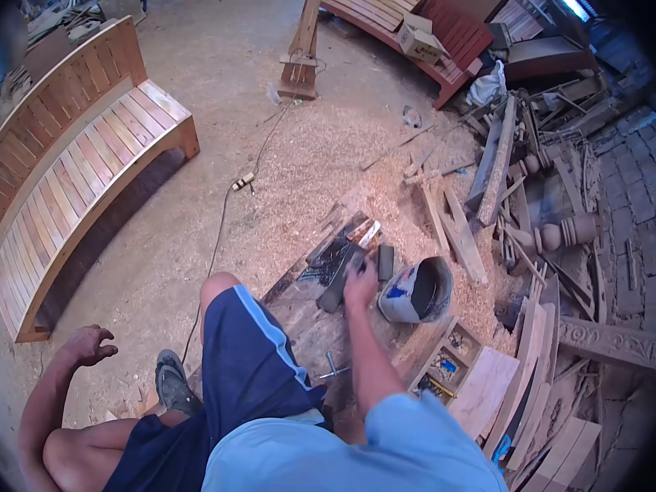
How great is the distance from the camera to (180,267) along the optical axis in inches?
49.15

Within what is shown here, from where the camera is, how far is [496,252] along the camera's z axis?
4.452 feet

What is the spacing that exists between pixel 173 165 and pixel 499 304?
7.308 ft

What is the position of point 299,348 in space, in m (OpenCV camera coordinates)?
(-0.073, 0.268, 0.617)

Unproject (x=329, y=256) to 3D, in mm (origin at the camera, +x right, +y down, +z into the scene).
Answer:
(5, 29, 698)

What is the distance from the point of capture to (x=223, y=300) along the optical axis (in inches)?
20.67

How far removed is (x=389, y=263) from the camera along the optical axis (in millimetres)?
732

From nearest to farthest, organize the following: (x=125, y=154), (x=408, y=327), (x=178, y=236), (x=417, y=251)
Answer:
(x=408, y=327), (x=417, y=251), (x=125, y=154), (x=178, y=236)

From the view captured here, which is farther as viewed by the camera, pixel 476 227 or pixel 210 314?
pixel 476 227

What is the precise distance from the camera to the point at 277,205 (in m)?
1.41

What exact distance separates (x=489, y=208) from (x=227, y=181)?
1.42 m

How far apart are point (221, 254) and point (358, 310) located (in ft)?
3.36

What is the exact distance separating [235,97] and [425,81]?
1.97 m

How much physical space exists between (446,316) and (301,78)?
1.78m

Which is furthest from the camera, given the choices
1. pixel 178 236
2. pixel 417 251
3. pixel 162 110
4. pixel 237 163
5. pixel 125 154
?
pixel 237 163

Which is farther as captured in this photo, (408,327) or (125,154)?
(125,154)

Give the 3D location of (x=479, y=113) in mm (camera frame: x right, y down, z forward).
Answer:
(1555, -1327, 1939)

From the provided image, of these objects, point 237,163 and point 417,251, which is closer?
point 417,251

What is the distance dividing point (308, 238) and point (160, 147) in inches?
38.30

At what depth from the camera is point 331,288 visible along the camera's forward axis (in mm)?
663

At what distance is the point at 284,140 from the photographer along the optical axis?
4.811ft

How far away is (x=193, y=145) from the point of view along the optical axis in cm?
133.8

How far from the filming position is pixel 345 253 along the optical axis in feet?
2.32
